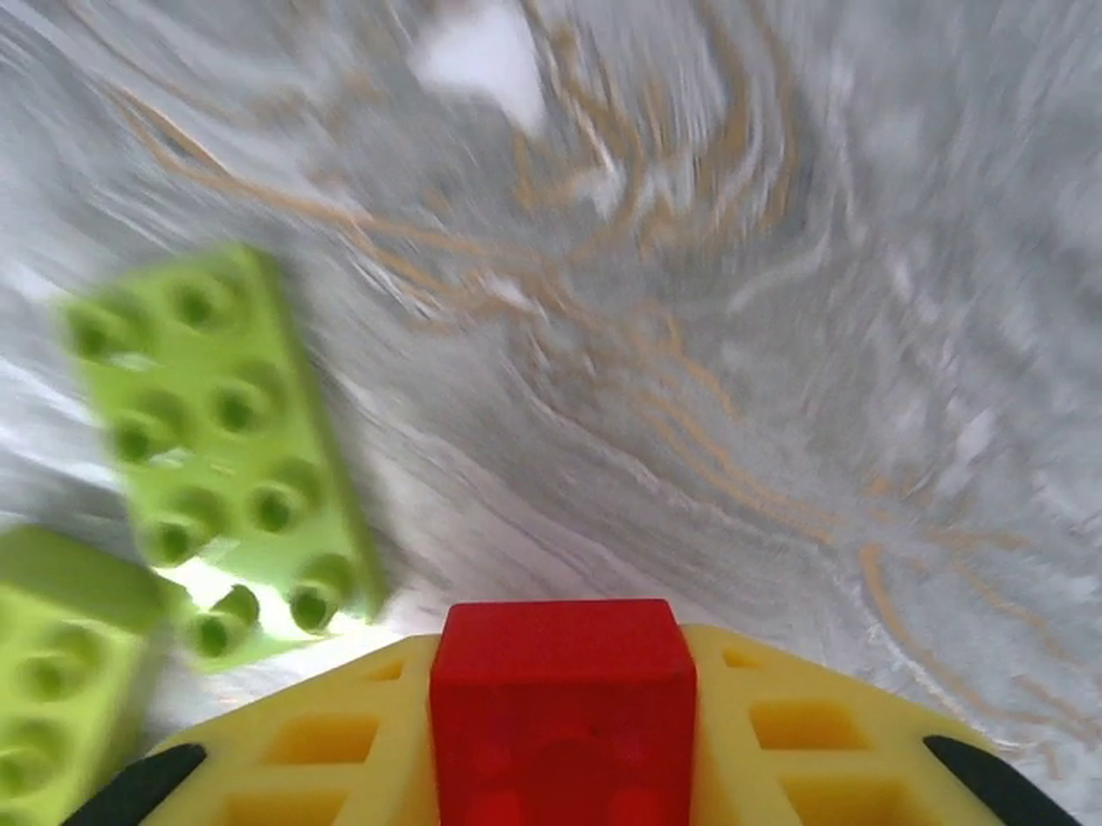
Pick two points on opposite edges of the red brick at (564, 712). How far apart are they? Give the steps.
True span: about 2.8 cm
Edges: (429, 712), (696, 712)
Apparent span = 696 - 429 = 267 px
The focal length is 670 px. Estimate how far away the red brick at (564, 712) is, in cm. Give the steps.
Distance = focal length * true span / apparent span = 670 * 2.8 / 267 = 7.0 cm
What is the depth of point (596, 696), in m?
0.071
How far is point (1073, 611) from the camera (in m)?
0.122
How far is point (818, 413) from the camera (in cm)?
11.6
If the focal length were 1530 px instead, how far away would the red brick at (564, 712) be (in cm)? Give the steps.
Distance = focal length * true span / apparent span = 1530 * 2.8 / 267 = 16.0 cm
